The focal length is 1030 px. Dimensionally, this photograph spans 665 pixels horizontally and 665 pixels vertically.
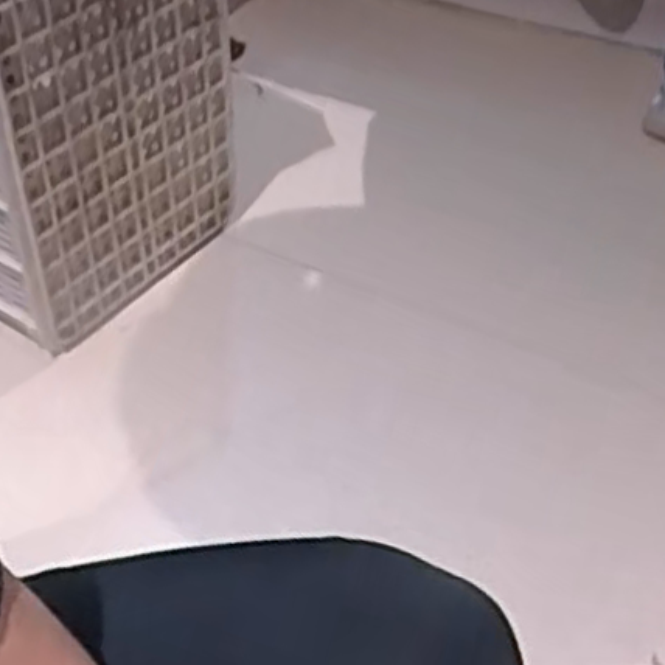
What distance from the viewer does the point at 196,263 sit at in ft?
4.02

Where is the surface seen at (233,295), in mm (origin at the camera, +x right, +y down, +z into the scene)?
(-114, -43, 1186)

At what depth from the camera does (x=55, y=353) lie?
1.17 metres

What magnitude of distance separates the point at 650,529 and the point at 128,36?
2.644ft

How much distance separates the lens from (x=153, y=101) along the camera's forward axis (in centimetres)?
111.7

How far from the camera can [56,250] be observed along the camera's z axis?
42.51 inches

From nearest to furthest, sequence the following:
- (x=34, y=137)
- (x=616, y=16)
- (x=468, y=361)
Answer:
1. (x=34, y=137)
2. (x=468, y=361)
3. (x=616, y=16)

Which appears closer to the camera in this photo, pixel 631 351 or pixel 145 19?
pixel 145 19

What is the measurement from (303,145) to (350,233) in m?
0.24

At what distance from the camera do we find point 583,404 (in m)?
1.22

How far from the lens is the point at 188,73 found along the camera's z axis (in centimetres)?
114.0

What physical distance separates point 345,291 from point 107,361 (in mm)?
309

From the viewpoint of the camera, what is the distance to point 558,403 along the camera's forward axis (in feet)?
4.05

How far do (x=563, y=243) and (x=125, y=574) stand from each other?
1281mm

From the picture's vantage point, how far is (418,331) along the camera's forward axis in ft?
4.17

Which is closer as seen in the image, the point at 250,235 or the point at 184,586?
the point at 184,586

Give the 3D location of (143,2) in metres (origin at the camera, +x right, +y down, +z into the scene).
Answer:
(-0.193, -0.339, 1.025)

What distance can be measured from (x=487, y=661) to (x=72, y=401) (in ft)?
2.65

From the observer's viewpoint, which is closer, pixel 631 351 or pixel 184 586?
pixel 184 586

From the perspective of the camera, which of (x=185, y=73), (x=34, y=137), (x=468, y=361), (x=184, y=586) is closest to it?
(x=184, y=586)

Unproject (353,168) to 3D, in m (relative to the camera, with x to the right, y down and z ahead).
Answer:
(0.028, -0.218, 1.356)

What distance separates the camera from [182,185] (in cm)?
122.2

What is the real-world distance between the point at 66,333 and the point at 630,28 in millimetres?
936
